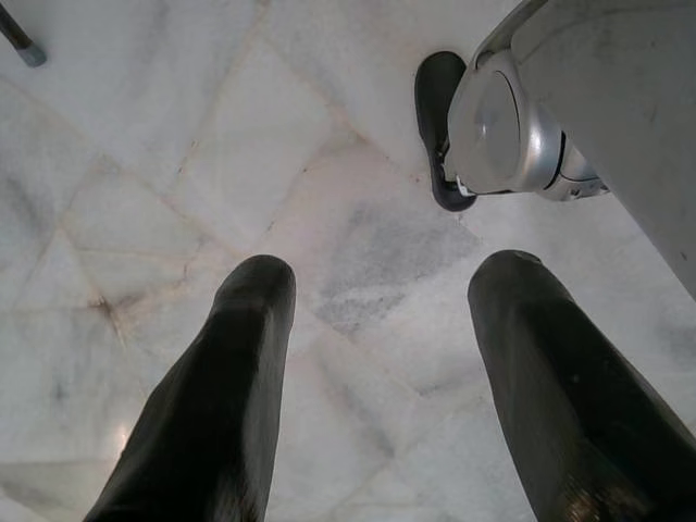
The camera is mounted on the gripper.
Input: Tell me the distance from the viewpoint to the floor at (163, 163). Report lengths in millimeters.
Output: Approximately 603 mm.
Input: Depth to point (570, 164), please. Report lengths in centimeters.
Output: Approximately 22.9 cm.
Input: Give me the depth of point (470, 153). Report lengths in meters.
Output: Approximately 0.335 m.
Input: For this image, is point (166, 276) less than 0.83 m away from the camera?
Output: Yes.
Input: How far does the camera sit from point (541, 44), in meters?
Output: Approximately 0.184 m.
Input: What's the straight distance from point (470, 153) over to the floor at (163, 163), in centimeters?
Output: Approximately 44.5 cm.
